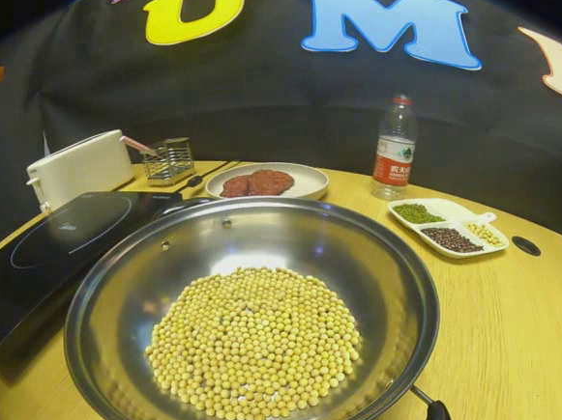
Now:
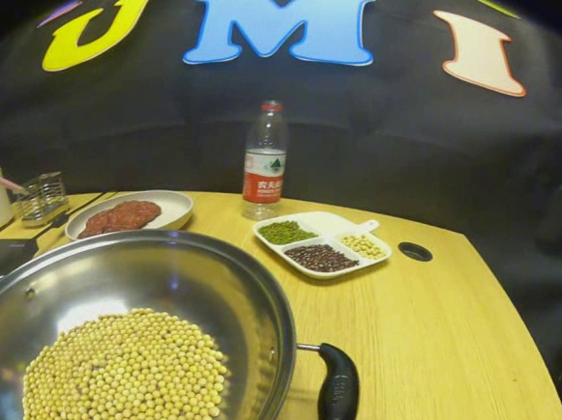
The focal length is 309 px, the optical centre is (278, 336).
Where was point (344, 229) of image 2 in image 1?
[467, 217]
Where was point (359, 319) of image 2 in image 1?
[485, 296]
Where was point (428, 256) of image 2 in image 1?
[536, 251]
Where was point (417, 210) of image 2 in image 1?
[526, 209]
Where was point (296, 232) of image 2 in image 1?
[425, 214]
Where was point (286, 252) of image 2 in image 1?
[422, 230]
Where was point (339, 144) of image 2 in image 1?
[458, 139]
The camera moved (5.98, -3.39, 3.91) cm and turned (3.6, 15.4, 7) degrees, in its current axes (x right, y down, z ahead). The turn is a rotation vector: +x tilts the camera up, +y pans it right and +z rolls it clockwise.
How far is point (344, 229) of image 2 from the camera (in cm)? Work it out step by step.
In image 1: (467, 217)
Lens distortion: too large to triangulate
Depth by eye ≈ 41.9 cm
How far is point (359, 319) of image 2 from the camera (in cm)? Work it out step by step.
In image 1: (485, 296)
Lens distortion: too large to triangulate
Depth by eye ≈ 30.1 cm
